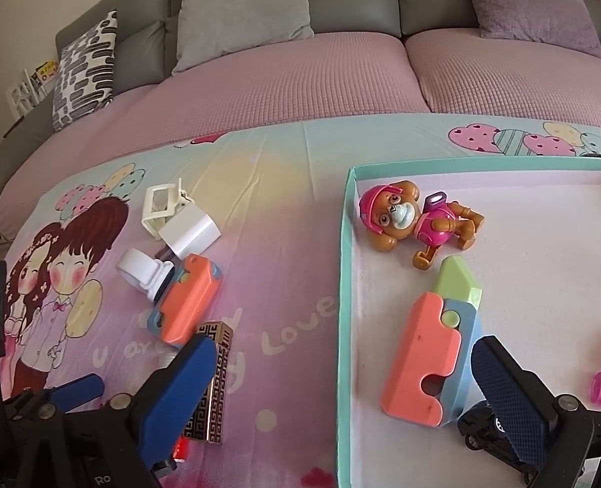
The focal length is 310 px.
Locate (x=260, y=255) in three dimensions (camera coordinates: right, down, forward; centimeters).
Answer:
(-3.1, 0.9, 23.7)

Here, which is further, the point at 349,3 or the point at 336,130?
the point at 349,3

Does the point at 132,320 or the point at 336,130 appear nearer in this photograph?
the point at 132,320

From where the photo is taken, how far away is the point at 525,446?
54 millimetres

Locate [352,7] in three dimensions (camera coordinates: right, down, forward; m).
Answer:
(0.119, -0.660, 0.662)

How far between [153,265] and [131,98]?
3.073 ft

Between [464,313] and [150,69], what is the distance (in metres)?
1.192

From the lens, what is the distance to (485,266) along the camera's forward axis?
175 millimetres

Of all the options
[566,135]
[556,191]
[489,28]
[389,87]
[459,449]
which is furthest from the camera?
[489,28]

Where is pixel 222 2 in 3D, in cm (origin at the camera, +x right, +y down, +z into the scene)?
(-23.7, -64.4, 62.1)

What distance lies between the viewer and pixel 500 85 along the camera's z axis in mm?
345

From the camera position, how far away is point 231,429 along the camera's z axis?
0.522ft

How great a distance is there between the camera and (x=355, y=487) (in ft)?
0.395

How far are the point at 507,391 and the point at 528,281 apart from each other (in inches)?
4.93

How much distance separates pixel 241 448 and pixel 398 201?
0.182m

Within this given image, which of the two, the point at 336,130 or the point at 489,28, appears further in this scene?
the point at 489,28

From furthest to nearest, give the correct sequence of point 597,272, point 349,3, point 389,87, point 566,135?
point 349,3 → point 389,87 → point 566,135 → point 597,272

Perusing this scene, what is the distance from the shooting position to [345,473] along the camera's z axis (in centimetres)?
11.0

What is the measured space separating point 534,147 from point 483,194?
0.356 feet

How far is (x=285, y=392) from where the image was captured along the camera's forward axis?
167 millimetres

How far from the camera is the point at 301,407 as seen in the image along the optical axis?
15.9 centimetres

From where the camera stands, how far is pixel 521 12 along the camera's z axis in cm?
42.9

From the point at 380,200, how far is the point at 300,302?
0.085 meters
